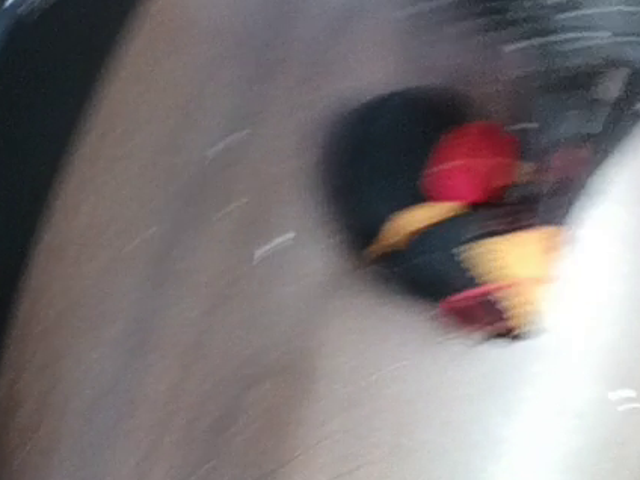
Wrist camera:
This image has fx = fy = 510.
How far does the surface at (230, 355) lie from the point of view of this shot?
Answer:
19.1cm
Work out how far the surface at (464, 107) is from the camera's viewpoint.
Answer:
20.9cm
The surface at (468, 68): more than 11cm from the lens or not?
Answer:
yes
